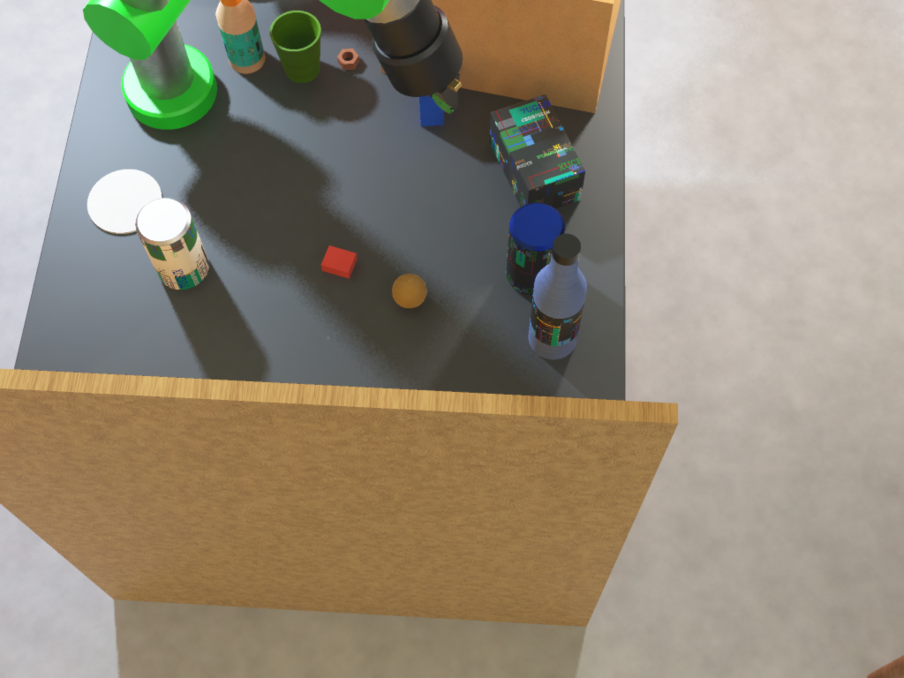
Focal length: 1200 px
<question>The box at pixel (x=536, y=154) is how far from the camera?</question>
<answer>1.52 m</answer>
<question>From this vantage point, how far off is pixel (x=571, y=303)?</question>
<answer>1.34 m</answer>
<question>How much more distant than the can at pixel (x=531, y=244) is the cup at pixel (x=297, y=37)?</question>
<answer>0.24 m</answer>
